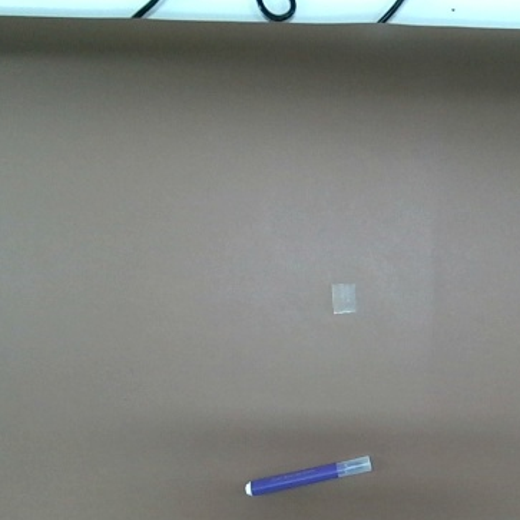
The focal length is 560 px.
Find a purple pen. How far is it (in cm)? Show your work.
Position in the image: (358, 466)
Opposite edges: (245, 490), (369, 463)
Span in the image = √((369 − 245)² + (490 − 463)²) = 127 px
True span ≈ 13.2 cm
Distance = focal length × true span / span in the image = 560 × 13.2 / 127 = 58.2 cm
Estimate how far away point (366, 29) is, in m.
0.567
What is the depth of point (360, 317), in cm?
57.3
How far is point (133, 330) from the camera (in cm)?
58.0
